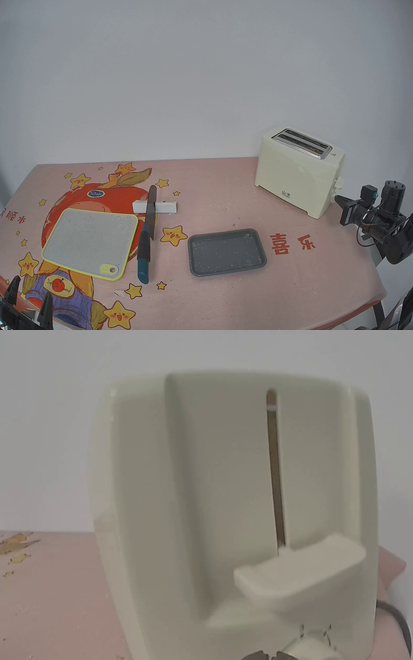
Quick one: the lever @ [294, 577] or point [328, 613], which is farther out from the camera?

point [328, 613]

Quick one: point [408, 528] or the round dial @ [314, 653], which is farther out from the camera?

point [408, 528]

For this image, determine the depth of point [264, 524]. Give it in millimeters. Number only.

96

